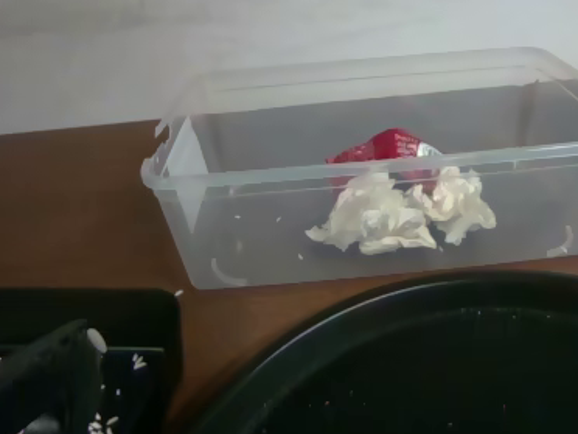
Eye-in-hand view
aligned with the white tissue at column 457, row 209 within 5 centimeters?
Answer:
nope
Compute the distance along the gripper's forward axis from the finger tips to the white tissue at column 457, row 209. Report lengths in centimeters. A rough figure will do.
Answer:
Approximately 20 centimeters.
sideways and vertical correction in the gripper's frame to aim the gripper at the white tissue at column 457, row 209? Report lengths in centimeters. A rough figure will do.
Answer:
Right 7 centimeters; down 9 centimeters.
